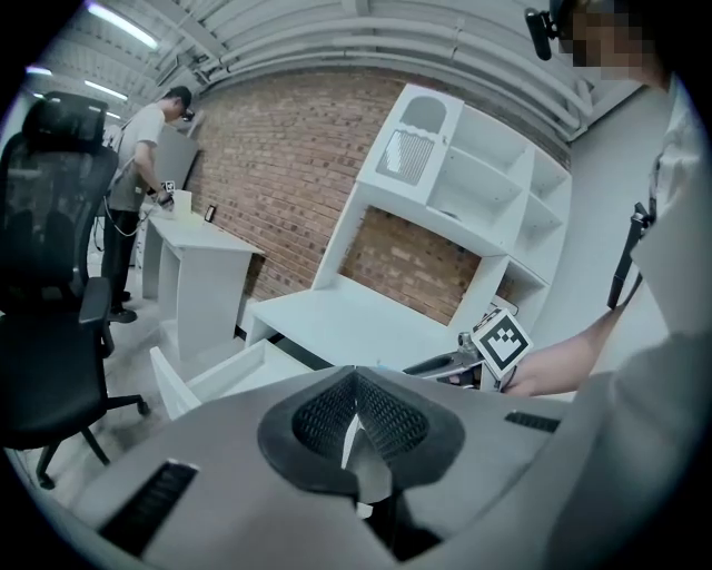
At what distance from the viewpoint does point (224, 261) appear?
0.811 m

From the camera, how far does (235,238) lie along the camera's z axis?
1.087 m

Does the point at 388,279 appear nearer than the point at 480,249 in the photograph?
No

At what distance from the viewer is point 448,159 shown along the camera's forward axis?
62.5 cm

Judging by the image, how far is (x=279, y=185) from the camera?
3.462 ft

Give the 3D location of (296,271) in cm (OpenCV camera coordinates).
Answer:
(-39.5, -9.3, 108.8)

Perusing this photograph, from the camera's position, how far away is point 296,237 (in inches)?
41.88

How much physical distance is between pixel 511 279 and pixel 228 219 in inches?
82.92

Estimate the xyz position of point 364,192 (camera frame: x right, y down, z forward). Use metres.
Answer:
(0.041, -0.435, 0.726)

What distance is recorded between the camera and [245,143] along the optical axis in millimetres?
1092

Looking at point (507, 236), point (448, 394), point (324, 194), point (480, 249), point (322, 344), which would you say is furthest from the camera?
point (324, 194)

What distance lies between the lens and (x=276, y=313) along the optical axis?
42.1 cm

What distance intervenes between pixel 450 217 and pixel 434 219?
3.28 inches

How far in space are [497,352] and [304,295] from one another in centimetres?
59.7

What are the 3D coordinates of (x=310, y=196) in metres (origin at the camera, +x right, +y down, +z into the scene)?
(-0.294, -0.584, 1.015)

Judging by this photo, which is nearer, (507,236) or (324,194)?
(507,236)

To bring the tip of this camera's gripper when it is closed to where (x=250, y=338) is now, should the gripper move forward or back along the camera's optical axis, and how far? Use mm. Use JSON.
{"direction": "forward", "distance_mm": 315}

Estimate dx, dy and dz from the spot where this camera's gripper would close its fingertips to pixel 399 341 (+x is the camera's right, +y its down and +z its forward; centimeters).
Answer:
(15.8, 15.8, 49.2)

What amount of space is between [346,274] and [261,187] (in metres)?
0.954

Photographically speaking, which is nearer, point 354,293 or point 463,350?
point 463,350

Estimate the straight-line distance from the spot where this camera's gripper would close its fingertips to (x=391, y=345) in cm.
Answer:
46.7

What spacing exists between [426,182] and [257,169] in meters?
1.293

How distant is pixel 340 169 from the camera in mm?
958

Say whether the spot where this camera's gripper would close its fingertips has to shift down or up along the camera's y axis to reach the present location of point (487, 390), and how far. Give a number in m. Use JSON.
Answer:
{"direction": "down", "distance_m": 0.079}

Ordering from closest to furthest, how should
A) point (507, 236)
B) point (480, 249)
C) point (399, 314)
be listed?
point (507, 236) < point (480, 249) < point (399, 314)

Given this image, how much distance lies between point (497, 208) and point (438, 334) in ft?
2.496

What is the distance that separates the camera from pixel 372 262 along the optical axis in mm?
971
